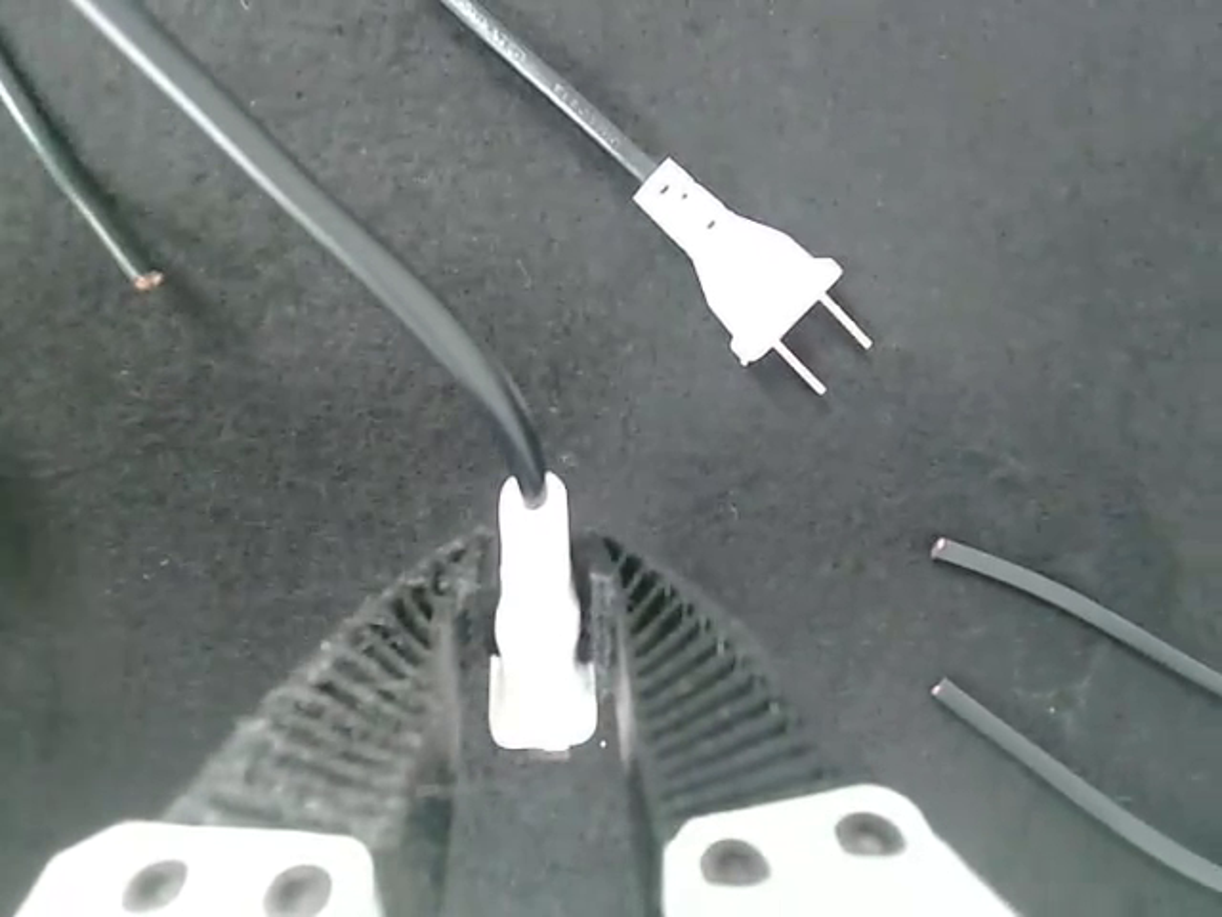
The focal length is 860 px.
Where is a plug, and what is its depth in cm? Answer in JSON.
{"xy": [537, 633], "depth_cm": 11.5}
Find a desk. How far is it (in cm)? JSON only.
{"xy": [993, 155], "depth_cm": 16.8}
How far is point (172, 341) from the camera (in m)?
0.170
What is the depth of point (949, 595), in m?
0.171
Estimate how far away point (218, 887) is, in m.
0.072
